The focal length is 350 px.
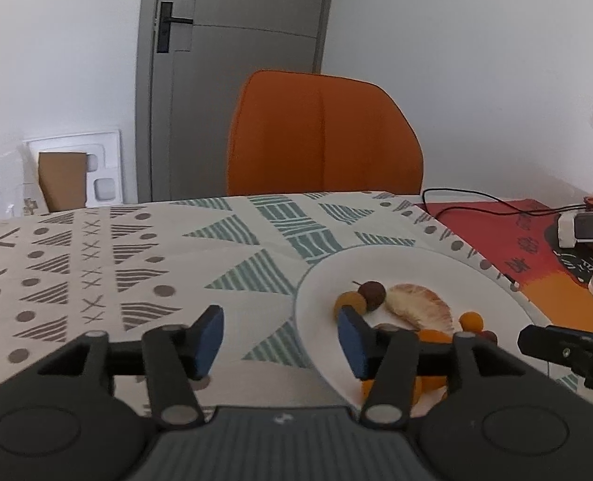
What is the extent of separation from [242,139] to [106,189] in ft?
3.728

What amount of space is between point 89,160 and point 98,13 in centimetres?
66.9

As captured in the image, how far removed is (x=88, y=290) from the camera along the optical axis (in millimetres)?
257

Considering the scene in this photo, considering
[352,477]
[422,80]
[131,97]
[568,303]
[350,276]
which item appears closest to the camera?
[352,477]

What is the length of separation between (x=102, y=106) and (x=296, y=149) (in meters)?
1.089

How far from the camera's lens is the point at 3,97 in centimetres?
101.4

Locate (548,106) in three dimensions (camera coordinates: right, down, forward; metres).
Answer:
(0.635, -0.327, 0.652)

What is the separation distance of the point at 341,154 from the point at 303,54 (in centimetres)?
104.0

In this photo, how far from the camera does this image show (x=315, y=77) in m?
0.737

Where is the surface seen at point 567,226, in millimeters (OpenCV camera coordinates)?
(481, -22, 480)

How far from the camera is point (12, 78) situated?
39.29 inches

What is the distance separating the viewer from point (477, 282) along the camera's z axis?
0.972 ft

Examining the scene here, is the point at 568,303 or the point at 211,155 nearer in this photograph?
the point at 568,303

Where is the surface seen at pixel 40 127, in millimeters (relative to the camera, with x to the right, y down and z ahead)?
(-1127, -496, 1174)

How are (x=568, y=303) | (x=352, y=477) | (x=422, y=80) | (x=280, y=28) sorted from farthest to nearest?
1. (x=280, y=28)
2. (x=422, y=80)
3. (x=568, y=303)
4. (x=352, y=477)

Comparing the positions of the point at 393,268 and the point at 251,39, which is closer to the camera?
the point at 393,268

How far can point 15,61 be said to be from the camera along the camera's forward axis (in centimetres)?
96.8

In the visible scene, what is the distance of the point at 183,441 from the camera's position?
0.168 ft

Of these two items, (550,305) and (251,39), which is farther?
(251,39)

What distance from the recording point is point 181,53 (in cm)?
130.1

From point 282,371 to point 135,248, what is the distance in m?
0.196

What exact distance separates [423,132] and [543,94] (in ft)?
1.535

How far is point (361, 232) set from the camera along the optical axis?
0.412m
